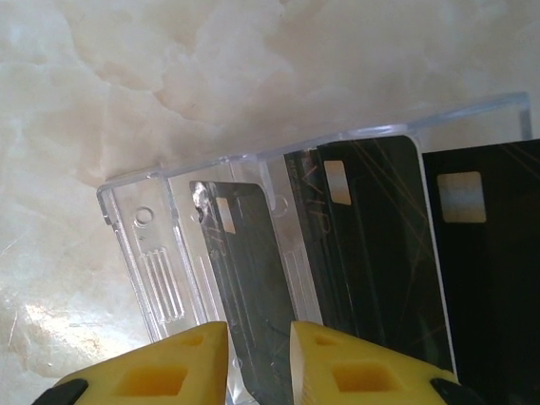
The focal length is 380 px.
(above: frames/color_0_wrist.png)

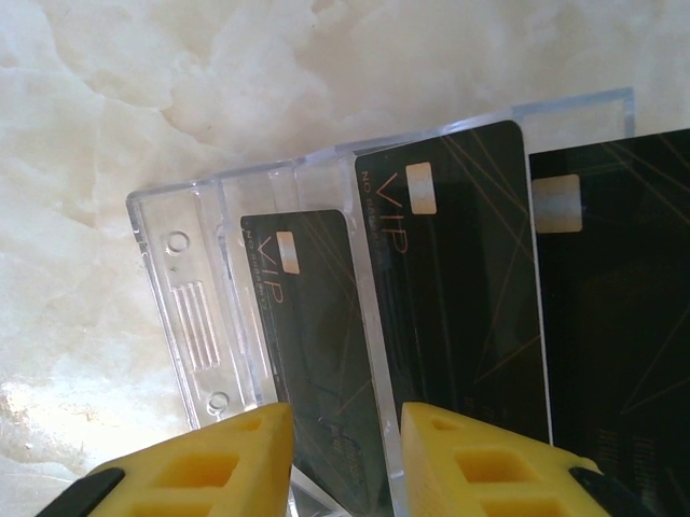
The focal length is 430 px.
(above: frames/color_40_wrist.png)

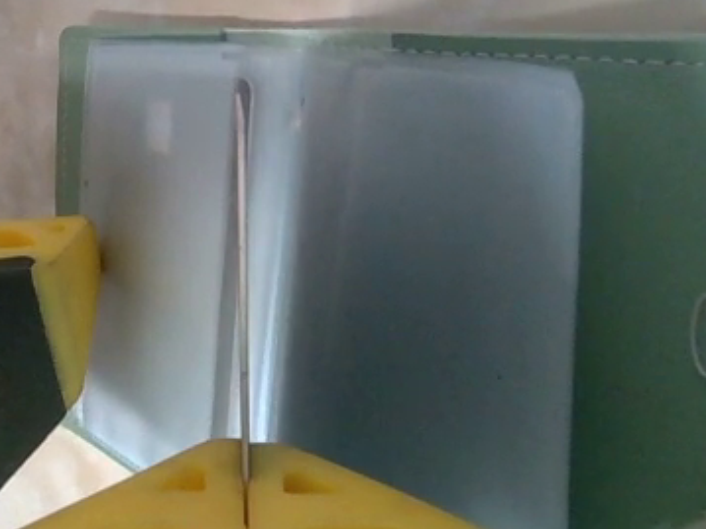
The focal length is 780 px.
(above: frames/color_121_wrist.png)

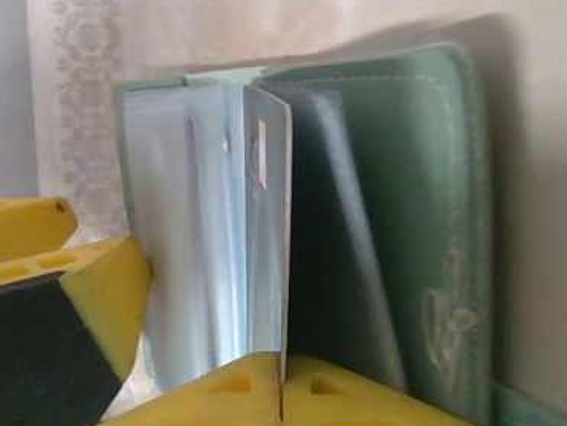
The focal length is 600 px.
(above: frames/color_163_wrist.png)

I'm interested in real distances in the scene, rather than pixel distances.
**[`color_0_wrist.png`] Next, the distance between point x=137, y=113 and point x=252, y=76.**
1.9 in

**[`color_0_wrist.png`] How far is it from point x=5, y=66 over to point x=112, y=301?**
4.0 in

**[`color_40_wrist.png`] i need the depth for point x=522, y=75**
6.8 in

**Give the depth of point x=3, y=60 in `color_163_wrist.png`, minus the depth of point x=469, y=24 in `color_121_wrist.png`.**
18.3 in

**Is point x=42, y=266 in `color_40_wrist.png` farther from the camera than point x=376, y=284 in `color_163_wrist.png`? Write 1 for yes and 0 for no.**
1

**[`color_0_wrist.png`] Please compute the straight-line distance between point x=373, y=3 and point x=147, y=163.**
4.6 in

